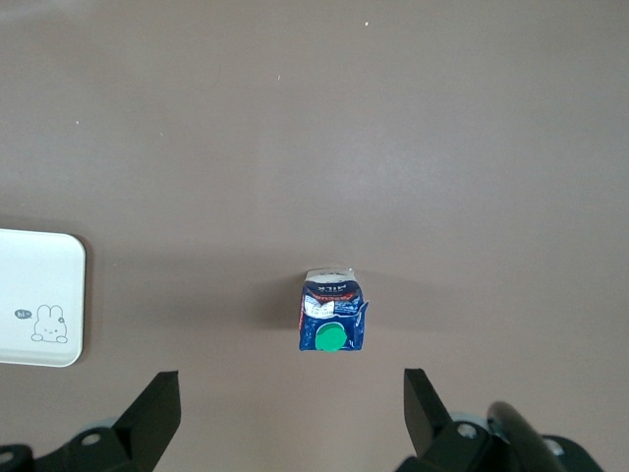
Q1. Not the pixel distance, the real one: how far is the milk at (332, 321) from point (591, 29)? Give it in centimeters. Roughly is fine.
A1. 59 cm.

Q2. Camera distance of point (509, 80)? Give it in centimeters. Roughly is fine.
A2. 58 cm.

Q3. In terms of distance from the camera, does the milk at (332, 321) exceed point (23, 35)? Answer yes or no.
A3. No.

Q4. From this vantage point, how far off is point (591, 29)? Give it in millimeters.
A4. 570 mm.

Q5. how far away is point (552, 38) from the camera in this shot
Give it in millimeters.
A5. 572 mm.

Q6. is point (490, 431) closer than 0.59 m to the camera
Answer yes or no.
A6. Yes.

